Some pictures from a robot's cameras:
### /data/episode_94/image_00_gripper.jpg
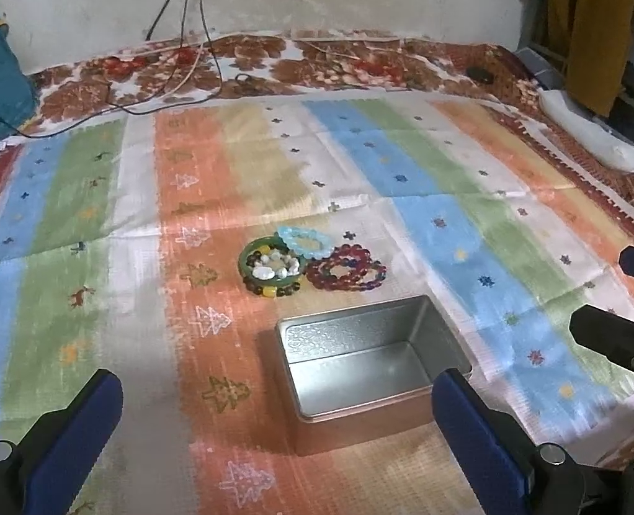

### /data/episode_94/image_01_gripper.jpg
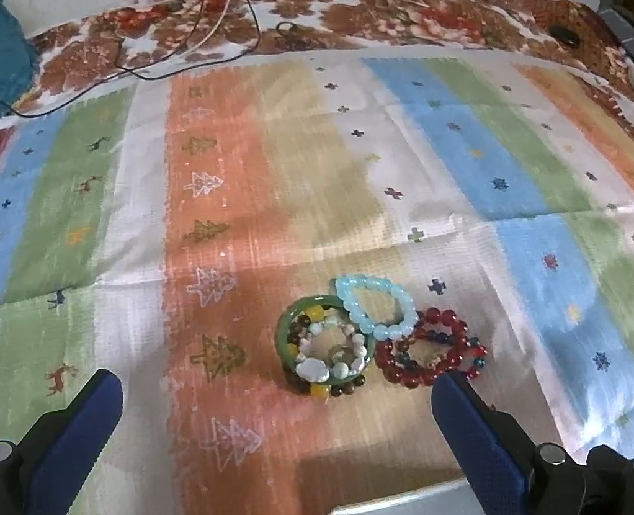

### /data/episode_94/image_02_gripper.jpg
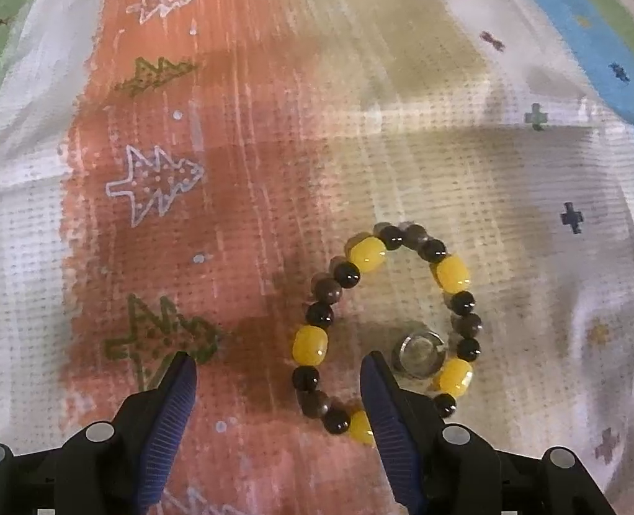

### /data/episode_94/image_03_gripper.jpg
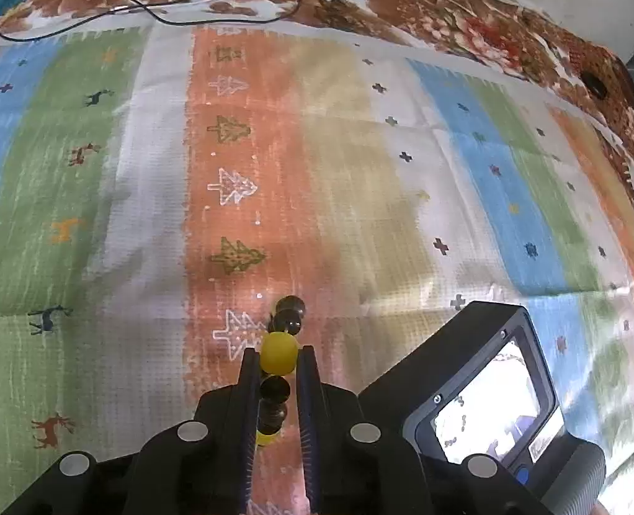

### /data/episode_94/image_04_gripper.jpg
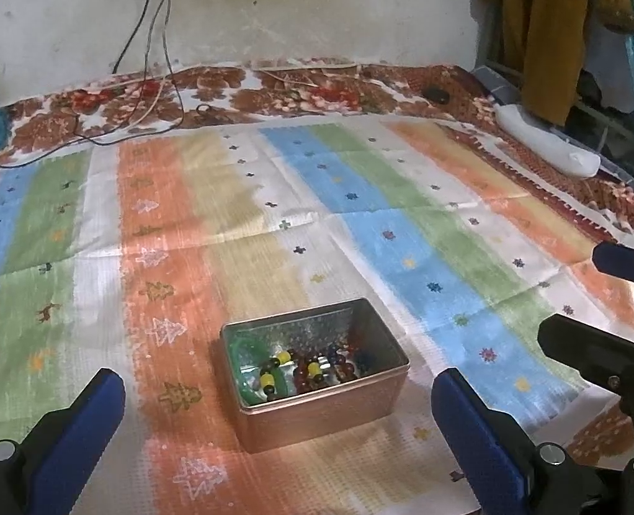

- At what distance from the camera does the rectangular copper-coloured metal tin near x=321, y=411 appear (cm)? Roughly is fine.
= 28
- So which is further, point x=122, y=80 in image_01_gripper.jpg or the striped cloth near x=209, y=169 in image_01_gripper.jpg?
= point x=122, y=80 in image_01_gripper.jpg
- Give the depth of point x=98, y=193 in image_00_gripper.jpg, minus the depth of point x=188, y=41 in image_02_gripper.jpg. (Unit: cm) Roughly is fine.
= 33
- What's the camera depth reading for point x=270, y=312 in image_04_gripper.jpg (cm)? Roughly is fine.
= 42
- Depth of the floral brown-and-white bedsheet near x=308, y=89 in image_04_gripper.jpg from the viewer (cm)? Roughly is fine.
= 104
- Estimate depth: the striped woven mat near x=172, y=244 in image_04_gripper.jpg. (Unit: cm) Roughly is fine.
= 49
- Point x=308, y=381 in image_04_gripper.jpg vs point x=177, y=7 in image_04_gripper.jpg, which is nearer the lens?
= point x=308, y=381 in image_04_gripper.jpg
